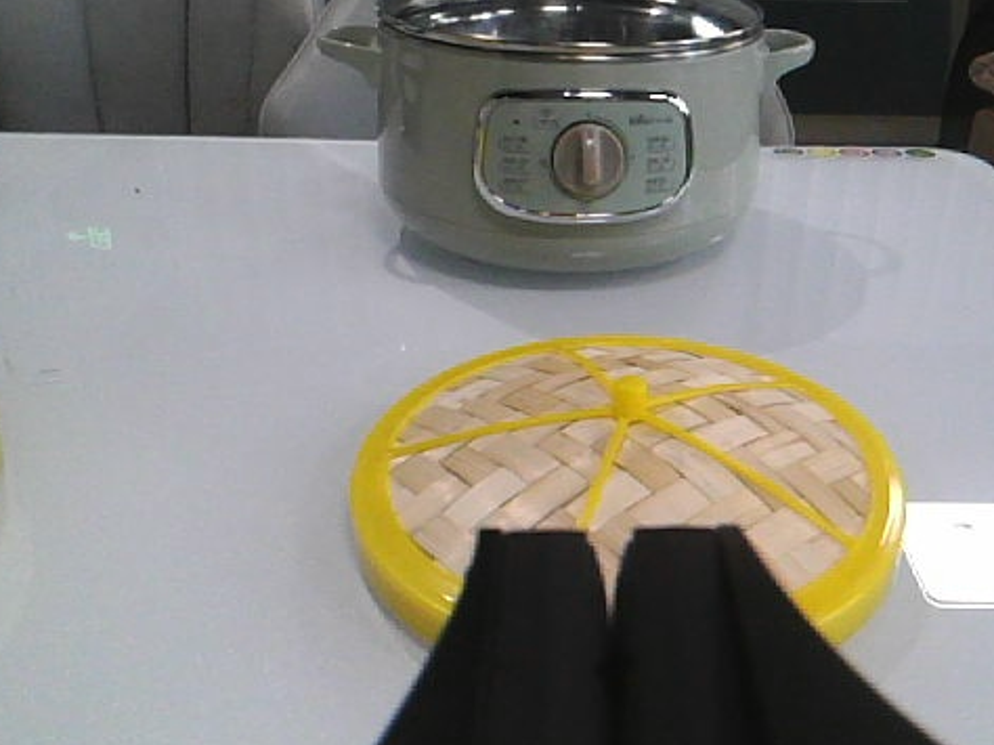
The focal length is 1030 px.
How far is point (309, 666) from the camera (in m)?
0.344
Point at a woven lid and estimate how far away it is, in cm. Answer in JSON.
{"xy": [602, 435], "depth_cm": 40.4}
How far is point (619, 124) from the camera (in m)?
0.556
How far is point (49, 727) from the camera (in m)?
0.319
